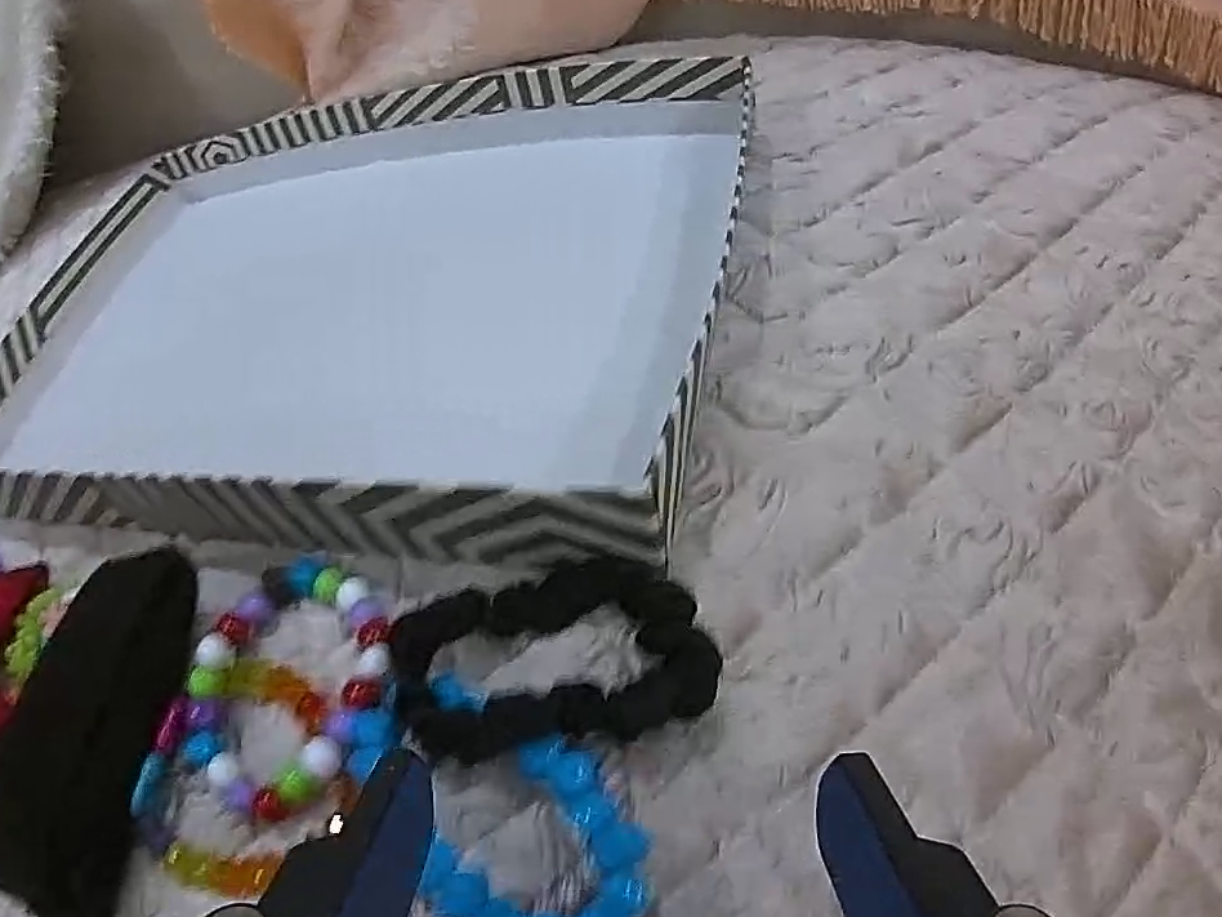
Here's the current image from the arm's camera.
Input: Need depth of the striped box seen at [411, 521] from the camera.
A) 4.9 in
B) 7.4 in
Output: B
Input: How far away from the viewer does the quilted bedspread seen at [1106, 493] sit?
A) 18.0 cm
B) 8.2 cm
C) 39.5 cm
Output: A
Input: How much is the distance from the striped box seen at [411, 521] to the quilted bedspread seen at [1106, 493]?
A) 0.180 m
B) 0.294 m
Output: A
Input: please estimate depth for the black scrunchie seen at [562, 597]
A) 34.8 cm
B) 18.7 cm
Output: B
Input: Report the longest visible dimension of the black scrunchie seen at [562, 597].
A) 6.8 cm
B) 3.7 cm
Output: A
